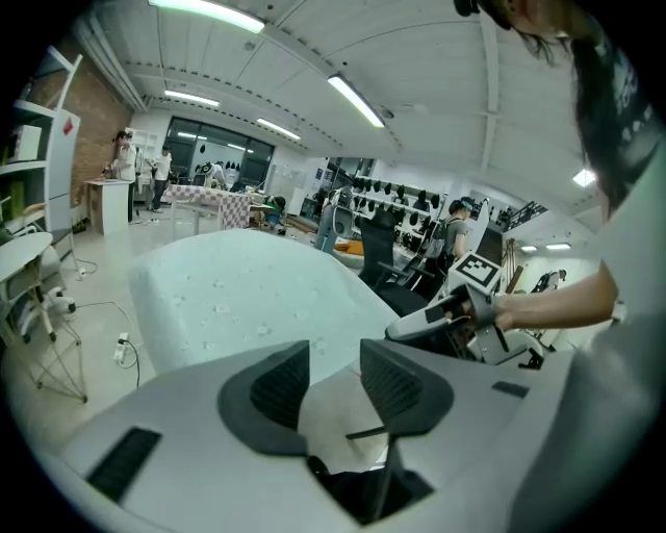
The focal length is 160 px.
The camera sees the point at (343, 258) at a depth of 288 cm.
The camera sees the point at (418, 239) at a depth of 263 cm.
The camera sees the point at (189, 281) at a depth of 26 cm.
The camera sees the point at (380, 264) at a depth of 103 cm.
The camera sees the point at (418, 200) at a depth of 259 cm.
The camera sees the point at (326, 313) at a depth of 33 cm.
